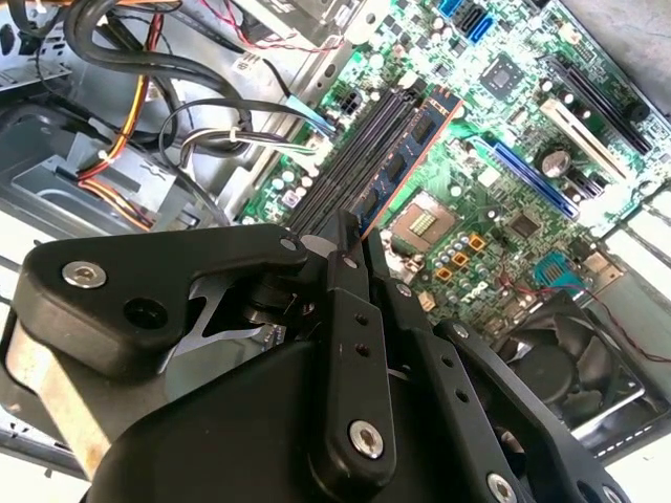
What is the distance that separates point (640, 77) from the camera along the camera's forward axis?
261 mm

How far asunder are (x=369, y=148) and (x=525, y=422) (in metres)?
0.228

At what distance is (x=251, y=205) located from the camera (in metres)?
0.319

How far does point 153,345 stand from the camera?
0.065m

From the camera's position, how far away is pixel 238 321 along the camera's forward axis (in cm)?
10.7

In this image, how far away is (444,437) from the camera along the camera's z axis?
0.072 meters

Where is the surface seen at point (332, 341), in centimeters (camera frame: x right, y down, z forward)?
(0.0, 1.8, 8.0)

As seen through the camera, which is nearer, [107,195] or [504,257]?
[107,195]

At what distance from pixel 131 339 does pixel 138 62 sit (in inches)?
7.69

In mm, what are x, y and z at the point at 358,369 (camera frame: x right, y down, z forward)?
(4, 22, 75)

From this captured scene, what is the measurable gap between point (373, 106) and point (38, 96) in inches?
7.95

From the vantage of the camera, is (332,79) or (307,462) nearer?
(307,462)

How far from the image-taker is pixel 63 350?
6.5 cm

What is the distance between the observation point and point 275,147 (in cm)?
24.5

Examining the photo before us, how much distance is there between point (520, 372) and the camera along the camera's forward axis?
294 mm

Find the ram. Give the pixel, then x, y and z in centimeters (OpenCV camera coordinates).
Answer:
[404,157], at (2.7, -3.6, 15.8)

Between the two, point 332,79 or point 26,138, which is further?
point 332,79

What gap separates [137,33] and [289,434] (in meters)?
0.272
